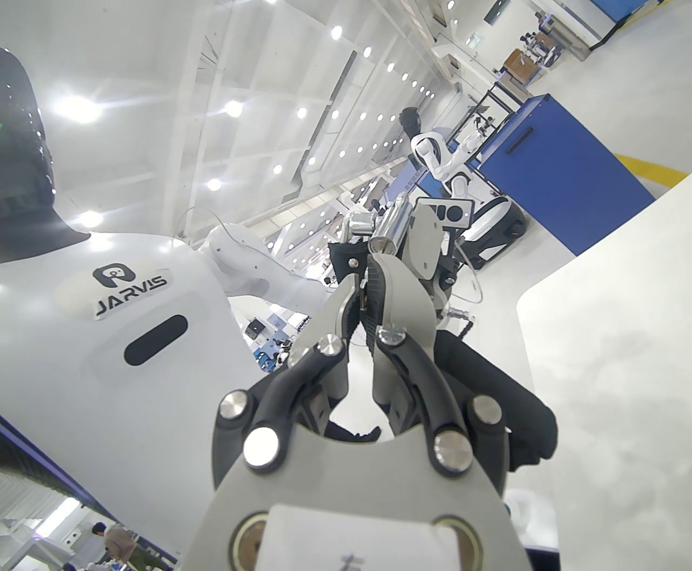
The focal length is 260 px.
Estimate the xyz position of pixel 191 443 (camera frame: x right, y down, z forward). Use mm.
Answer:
(-168, 196, 277)

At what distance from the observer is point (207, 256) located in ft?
1.594

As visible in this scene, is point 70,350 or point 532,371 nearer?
point 70,350

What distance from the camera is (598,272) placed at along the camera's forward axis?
18.97 inches

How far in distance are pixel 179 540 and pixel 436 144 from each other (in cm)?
244.3

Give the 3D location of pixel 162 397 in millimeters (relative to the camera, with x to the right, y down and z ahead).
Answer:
(-192, 139, 268)

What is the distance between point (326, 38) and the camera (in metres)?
4.096

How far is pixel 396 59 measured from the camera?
18.536ft

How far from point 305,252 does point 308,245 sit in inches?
7.73

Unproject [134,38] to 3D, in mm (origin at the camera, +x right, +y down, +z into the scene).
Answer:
(-1981, -2197, 2284)

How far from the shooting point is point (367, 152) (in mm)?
6311

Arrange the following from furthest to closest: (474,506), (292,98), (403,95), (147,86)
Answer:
(403,95), (292,98), (147,86), (474,506)

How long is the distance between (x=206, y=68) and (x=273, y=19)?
1137 mm

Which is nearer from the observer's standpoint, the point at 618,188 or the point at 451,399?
the point at 451,399

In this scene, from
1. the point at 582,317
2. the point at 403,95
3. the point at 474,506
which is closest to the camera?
the point at 474,506

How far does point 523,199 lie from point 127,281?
152.4 cm

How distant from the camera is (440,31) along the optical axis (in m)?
5.420

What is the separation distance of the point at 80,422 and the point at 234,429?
0.279m

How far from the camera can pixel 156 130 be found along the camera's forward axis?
9.970 feet

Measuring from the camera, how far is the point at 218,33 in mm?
2813

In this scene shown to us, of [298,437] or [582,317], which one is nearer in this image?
[298,437]

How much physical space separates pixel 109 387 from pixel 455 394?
0.314 metres

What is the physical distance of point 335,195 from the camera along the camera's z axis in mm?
6220
